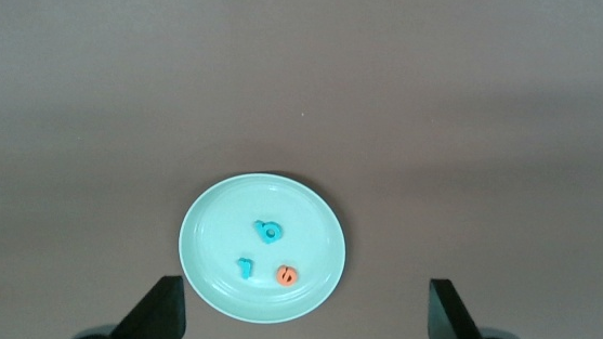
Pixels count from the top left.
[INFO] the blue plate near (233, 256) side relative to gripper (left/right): left
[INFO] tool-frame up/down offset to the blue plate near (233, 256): 13.0 cm down
